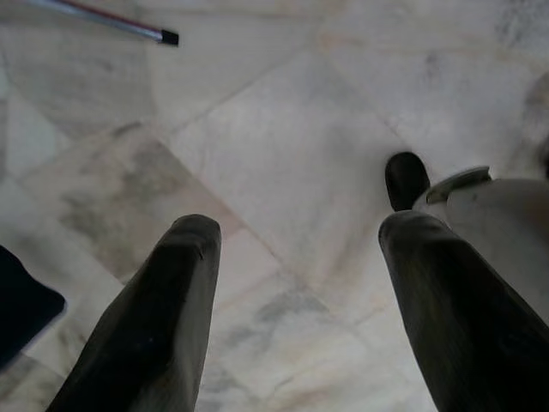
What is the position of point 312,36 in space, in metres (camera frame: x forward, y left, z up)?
(0.592, -0.059, 0.286)

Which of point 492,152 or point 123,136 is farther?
point 123,136

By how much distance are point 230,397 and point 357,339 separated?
0.333 m

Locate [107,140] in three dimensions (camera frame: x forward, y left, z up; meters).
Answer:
(0.696, 0.341, 0.129)

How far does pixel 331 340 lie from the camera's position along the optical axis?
27.96 inches

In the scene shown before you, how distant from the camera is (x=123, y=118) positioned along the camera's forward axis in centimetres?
67.8

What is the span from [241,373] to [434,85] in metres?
0.696

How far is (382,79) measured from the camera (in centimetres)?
59.1

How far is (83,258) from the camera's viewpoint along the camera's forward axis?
78.8cm

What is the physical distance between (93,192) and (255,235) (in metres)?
0.358

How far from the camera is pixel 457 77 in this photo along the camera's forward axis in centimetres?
57.5

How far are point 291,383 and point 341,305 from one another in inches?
8.78

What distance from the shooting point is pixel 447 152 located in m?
0.600

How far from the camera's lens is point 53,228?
78.9cm

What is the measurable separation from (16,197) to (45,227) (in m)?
0.095

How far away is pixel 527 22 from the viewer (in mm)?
545

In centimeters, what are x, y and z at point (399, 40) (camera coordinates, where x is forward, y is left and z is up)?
(57.5, -20.1, 27.2)

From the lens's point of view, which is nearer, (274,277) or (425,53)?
(425,53)

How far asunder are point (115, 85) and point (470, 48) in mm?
634

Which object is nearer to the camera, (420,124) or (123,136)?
(420,124)

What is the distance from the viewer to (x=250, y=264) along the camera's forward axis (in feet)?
2.309
